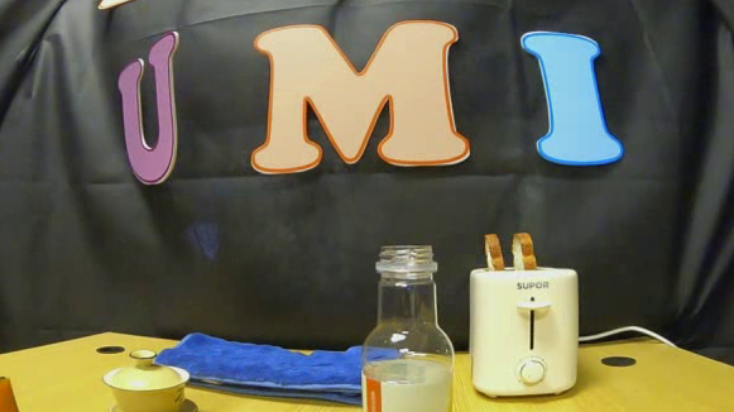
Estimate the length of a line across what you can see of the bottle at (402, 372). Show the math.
Real size ≈ 5.8 cm
Edge pixels: (363, 372), (451, 372)
Apparent size = 451 - 363 = 88 px
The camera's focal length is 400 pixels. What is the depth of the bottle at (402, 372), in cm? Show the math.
Distance = focal length * real size / apparent size = 400 * 5.8 / 88 = 26.4 cm
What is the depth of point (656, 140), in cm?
63.0
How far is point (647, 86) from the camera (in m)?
0.631
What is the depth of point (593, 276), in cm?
66.3
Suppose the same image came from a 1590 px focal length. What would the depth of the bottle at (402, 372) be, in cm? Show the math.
Distance = focal length * real size / apparent size = 1590 * 5.8 / 88 = 104.8 cm
